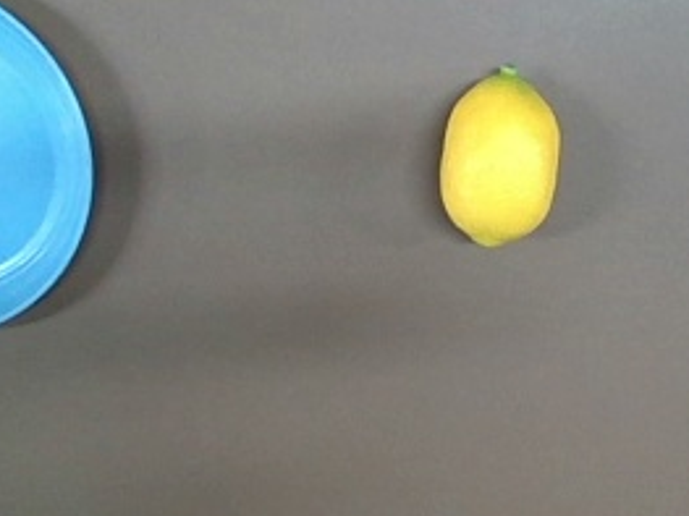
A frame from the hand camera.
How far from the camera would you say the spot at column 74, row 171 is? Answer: Roughly 572 mm from the viewpoint.
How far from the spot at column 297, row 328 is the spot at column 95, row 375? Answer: Somewhere around 123 mm.
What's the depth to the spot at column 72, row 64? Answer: That's 575 mm.
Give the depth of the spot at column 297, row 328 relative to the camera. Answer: 594 mm from the camera.
